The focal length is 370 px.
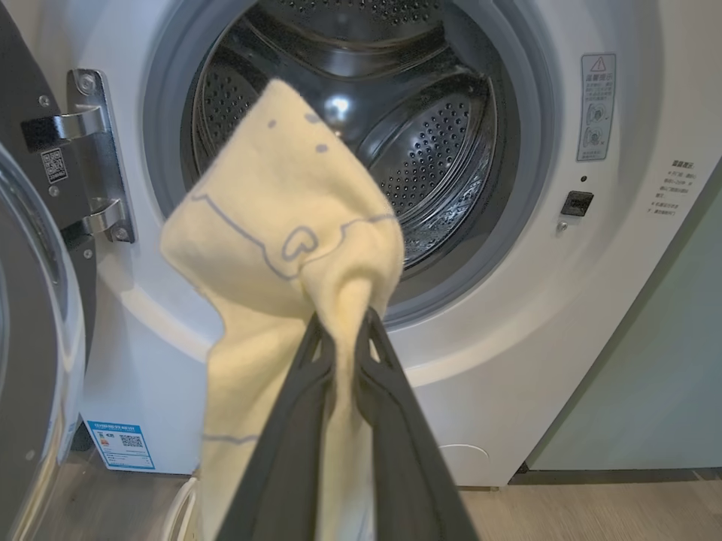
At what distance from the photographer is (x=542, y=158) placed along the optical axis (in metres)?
0.30

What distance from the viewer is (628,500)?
0.62 meters

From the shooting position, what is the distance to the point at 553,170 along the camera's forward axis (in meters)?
0.31

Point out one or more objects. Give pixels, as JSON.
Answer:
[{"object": "drum", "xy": [393, 135]}, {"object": "garment", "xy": [285, 226]}]

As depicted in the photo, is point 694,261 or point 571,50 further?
point 694,261

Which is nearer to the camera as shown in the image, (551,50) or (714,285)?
(551,50)

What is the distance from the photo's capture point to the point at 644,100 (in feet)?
0.87

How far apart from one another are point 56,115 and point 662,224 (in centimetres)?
47.2

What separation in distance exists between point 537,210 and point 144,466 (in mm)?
593

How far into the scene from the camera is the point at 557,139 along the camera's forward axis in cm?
29.1

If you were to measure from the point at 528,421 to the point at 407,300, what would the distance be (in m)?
0.25

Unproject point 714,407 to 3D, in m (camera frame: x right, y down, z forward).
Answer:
(0.475, 0.184, 0.489)

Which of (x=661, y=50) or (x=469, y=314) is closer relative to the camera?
(x=661, y=50)

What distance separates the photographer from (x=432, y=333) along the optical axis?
1.312 feet

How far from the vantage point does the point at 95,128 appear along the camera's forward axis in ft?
0.85

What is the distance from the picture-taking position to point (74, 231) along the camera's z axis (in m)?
0.27

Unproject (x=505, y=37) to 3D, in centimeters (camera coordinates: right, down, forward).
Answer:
(9.9, -15.9, 24.8)

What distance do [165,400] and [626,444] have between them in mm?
618
